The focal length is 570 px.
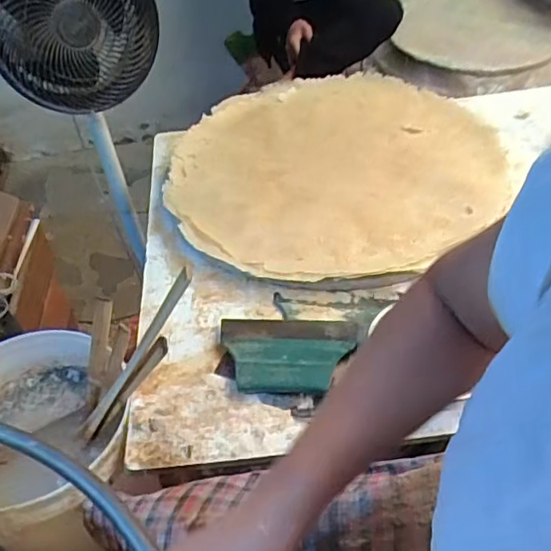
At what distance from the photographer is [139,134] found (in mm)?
2426

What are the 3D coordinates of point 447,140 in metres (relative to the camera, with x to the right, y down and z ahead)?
(0.331, -0.259, 1.102)

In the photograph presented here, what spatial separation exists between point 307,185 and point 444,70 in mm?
968

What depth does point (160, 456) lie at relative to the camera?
2.314 ft

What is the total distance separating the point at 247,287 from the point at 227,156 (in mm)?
309

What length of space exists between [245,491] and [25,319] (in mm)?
1310

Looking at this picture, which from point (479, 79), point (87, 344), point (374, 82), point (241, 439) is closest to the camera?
point (241, 439)

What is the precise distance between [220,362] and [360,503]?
13.15 inches

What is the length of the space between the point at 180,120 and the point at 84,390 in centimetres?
188.0

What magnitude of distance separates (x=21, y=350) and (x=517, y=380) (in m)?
0.78

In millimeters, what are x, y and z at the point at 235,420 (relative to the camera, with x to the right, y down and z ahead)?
(-51, 188, 742)

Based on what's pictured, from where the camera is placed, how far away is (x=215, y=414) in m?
0.75

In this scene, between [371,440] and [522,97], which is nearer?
[371,440]

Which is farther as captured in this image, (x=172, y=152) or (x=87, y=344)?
(x=172, y=152)

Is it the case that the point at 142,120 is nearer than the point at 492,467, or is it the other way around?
the point at 492,467

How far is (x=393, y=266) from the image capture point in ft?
2.89

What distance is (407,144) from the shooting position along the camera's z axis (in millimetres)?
1095

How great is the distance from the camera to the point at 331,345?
2.620ft

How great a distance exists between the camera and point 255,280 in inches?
36.65

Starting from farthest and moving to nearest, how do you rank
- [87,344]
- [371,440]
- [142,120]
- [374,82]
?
[142,120]
[374,82]
[87,344]
[371,440]

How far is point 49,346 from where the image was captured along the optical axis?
0.89m

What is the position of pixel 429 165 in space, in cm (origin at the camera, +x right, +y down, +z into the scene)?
(28.2, -20.1, 105.1)

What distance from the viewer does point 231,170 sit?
3.548 ft
